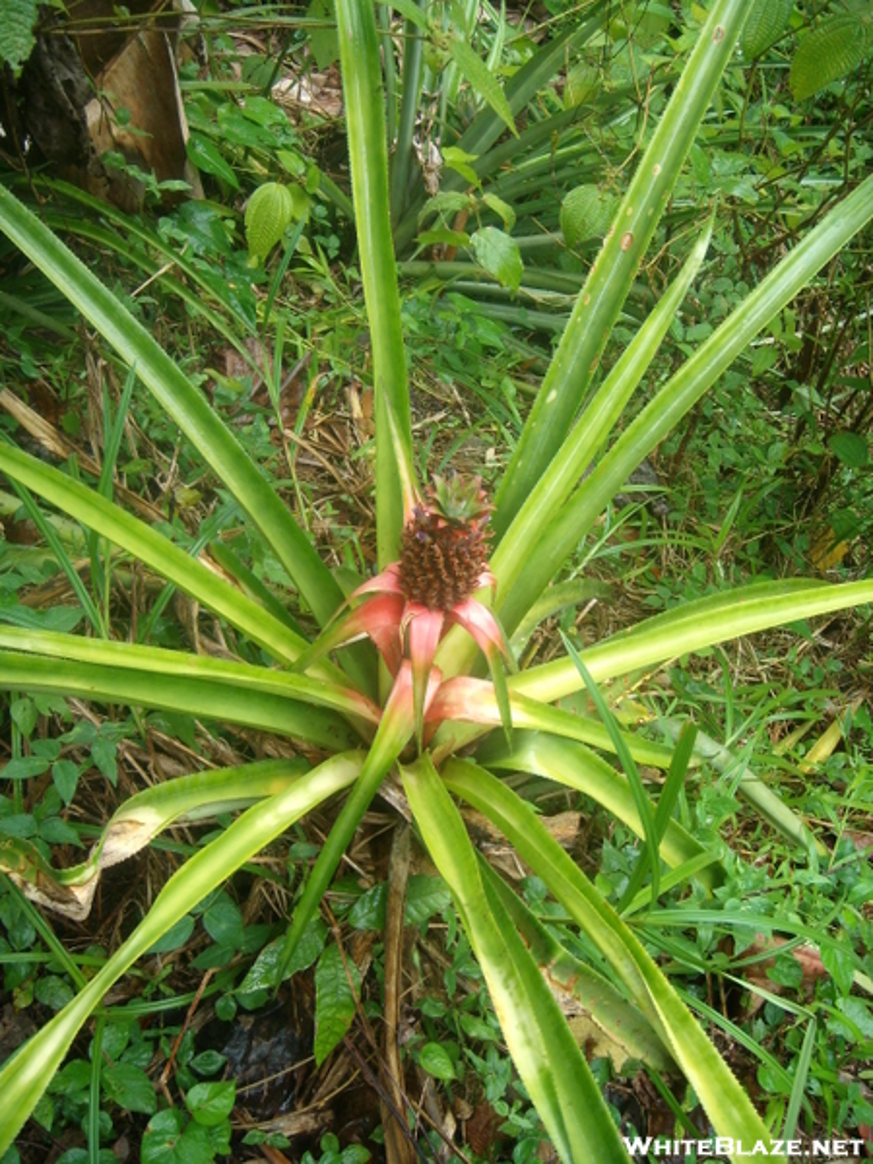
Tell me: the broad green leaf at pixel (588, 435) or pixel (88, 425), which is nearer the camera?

The broad green leaf at pixel (588, 435).

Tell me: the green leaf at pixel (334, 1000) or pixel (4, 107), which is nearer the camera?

The green leaf at pixel (334, 1000).

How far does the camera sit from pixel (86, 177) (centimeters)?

129 cm.

